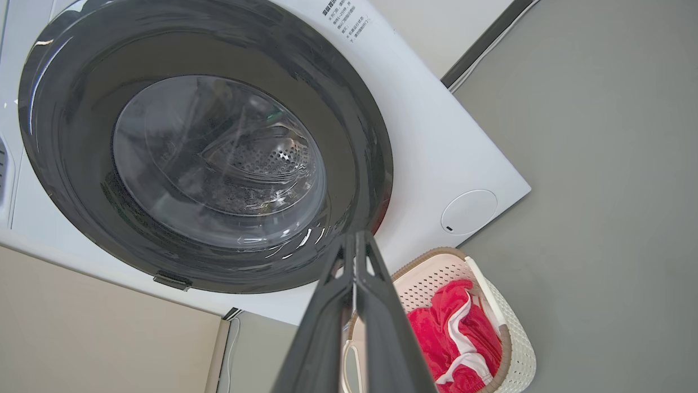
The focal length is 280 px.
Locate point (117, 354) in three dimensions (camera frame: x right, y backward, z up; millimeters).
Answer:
(-1114, -1243, -756)

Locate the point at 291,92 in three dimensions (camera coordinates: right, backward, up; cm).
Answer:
(-7.0, -34.8, 12.7)

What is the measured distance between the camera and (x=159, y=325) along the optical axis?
142.6 cm

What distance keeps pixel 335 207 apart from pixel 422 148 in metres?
0.171

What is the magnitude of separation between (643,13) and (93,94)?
93.9 centimetres

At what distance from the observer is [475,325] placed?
0.415m

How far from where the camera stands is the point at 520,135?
0.632 metres

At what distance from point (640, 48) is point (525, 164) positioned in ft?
0.935

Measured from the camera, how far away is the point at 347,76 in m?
0.340

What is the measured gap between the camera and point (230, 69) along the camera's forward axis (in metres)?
0.328

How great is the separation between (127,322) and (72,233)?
1259 mm

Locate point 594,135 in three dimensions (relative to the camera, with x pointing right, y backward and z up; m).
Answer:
(0.449, -0.496, 0.112)

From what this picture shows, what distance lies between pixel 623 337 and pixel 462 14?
90.6 centimetres

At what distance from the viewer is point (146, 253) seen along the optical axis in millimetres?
477

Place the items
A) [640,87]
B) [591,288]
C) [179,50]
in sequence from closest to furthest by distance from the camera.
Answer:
[179,50] → [591,288] → [640,87]

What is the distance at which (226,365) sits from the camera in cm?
140.5

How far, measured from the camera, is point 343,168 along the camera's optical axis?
0.420 m

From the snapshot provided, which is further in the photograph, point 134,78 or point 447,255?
point 447,255

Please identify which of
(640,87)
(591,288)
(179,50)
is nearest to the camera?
(179,50)

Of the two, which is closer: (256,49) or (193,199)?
(256,49)

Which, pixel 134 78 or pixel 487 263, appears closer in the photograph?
pixel 134 78

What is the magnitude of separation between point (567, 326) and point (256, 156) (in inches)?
21.40

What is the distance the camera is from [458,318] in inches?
16.32
